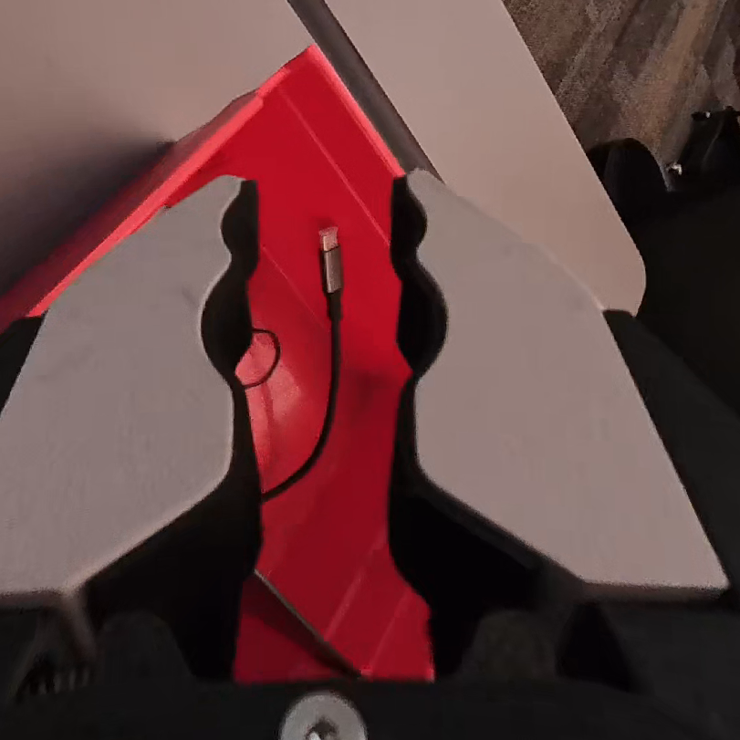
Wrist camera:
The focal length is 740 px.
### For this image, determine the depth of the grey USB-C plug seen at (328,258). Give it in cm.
32.9 centimetres.

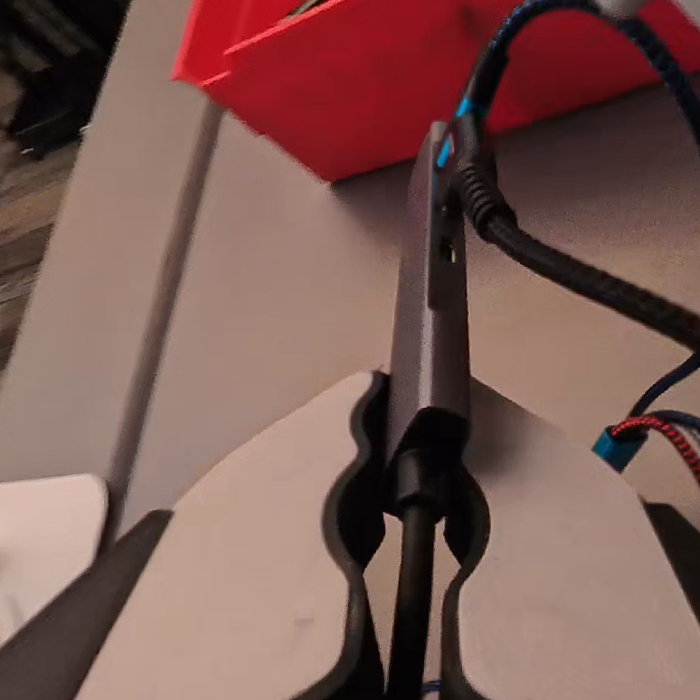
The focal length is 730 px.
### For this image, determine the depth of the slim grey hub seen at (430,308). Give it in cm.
11.2 centimetres.

